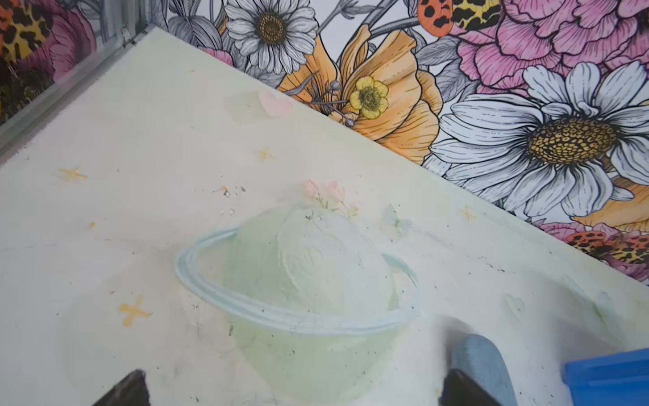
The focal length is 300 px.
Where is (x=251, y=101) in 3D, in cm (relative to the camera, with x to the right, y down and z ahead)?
(-10.3, -13.0, 41.4)

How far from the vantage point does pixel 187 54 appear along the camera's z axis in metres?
0.407

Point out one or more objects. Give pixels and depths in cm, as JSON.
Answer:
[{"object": "grey-blue oblong case", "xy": [482, 367], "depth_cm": 30.9}]

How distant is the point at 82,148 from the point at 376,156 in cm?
36.6

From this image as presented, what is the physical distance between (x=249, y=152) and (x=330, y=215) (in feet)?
0.406

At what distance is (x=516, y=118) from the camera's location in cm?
45.9

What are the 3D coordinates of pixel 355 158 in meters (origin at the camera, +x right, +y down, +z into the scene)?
(0.043, -0.059, 0.444)

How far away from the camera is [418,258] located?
399mm

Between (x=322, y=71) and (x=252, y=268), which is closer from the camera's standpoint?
(x=252, y=268)

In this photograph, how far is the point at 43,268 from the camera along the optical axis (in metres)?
0.215

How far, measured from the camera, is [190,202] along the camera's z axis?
0.301 m

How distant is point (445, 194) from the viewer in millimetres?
495

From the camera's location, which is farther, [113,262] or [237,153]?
[237,153]

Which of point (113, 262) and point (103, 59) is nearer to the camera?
point (113, 262)

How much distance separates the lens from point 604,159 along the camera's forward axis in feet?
1.582

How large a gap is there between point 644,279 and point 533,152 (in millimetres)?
410

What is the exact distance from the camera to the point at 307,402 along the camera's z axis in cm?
25.1

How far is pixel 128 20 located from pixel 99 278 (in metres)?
0.354
